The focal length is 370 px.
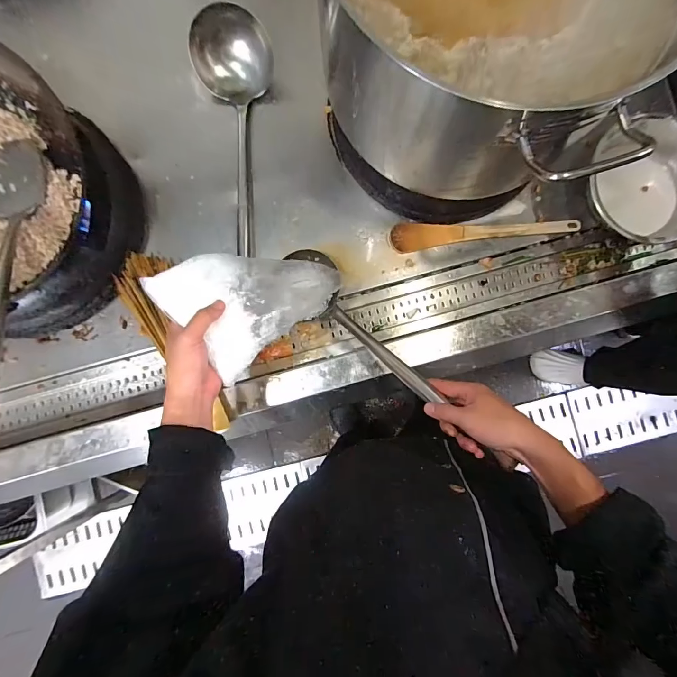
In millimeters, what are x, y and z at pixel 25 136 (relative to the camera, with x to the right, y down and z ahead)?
(-461, -298, 582)

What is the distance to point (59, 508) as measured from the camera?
1099 mm

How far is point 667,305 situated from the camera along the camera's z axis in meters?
0.973

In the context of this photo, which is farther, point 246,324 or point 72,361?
point 72,361

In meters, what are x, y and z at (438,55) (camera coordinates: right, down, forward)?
(0.108, -0.300, 0.394)

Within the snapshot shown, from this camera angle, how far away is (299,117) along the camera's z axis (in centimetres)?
67.0

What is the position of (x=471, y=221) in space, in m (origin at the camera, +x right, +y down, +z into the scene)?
(0.240, -0.210, 0.654)

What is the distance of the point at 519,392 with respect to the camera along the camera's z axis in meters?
1.367

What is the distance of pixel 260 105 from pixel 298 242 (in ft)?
0.833

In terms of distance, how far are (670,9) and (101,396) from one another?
3.096ft

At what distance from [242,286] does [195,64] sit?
17.19 inches

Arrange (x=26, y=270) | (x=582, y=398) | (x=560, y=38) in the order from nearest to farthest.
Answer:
(x=560, y=38)
(x=26, y=270)
(x=582, y=398)

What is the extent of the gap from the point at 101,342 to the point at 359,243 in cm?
48.6

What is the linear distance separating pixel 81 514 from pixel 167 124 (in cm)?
114.1

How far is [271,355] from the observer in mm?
665

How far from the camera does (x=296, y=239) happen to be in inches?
26.20

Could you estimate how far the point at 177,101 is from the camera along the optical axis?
0.693 metres

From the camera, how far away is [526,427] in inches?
15.48

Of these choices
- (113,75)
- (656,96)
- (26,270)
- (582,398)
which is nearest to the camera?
(26,270)

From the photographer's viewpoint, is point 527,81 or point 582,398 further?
point 582,398

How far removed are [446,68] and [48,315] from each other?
65.4 centimetres

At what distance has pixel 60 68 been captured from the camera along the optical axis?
0.692 meters

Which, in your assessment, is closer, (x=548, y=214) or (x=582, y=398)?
(x=548, y=214)
